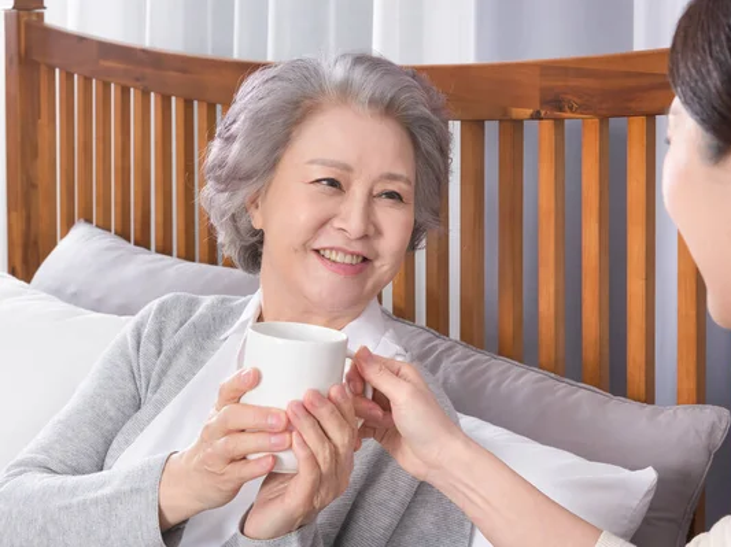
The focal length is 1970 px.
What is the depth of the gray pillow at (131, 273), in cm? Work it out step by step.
Edges: (65, 235), (253, 293)
Real size ~ 22.1 cm
Size in pixels = sqrt((253 - 65)**2 + (293 - 235)**2) = 197 px
Distance = focal length * real size / size in pixels = 1970 * 22.1 / 197 = 221.0 cm
